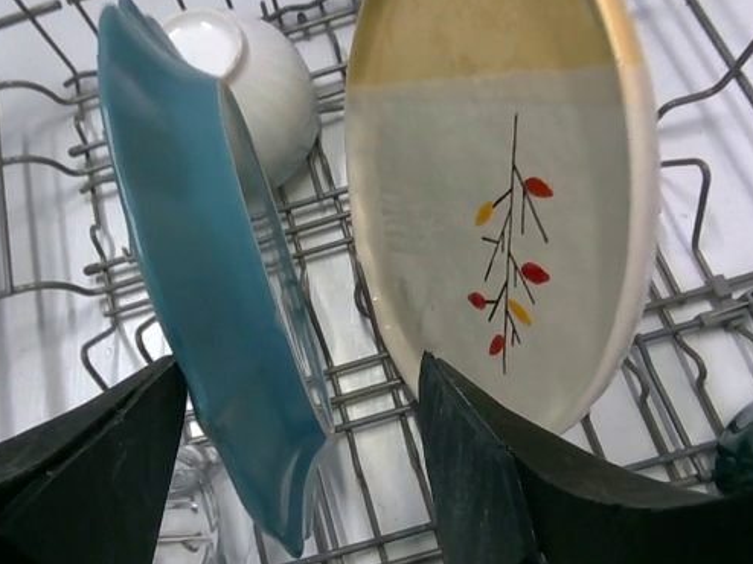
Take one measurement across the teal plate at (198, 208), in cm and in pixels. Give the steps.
Actual size ≈ 18.8 cm
Edges: (131, 1), (304, 540)
Apparent size = √((304 − 131)² + (540 − 1)²) = 566 px
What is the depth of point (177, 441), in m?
0.141
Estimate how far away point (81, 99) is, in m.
0.407
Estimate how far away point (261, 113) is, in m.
0.305
